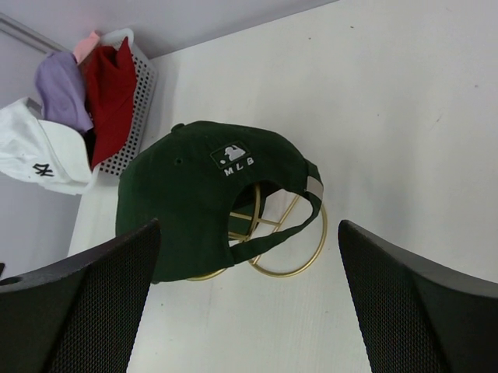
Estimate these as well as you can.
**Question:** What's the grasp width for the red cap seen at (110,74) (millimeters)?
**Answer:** 89 millimeters

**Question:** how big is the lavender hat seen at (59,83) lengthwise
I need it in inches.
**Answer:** 5.3 inches

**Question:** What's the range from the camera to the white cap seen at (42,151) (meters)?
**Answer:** 0.578 meters

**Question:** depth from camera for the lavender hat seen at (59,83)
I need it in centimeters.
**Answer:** 55.2 centimeters

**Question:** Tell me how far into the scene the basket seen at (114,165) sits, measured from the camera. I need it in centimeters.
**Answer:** 60.8 centimeters

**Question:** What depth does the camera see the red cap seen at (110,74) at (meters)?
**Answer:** 0.556 meters

